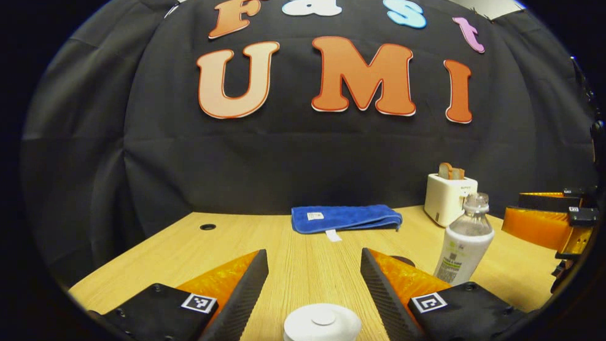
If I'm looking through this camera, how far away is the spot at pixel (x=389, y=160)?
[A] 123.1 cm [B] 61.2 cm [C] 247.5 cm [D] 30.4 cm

B

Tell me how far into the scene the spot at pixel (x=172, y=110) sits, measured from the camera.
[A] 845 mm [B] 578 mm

B

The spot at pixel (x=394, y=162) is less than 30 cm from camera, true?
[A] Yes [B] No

B

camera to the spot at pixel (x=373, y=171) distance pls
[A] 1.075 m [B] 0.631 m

B

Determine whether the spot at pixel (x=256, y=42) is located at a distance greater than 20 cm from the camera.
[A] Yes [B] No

A

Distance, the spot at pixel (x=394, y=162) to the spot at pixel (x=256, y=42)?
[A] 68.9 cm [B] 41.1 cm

A

